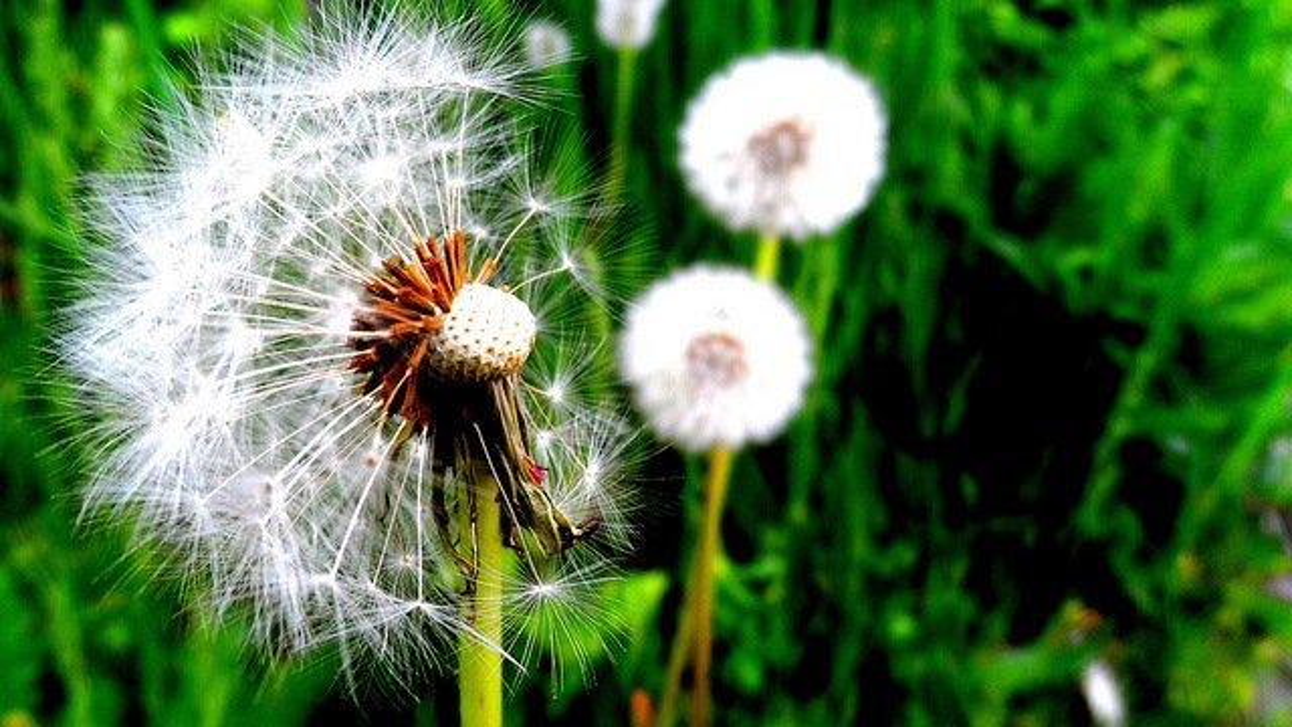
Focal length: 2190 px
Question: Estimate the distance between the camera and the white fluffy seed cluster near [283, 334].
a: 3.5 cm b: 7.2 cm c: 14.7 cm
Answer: c: 14.7 cm

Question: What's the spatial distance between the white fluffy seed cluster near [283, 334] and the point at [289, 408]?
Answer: 0.5 cm

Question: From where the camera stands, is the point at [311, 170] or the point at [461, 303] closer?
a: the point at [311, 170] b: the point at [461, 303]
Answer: b: the point at [461, 303]

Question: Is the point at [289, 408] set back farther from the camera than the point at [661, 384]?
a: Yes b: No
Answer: b: No

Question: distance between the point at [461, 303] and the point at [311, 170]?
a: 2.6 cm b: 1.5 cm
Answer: a: 2.6 cm

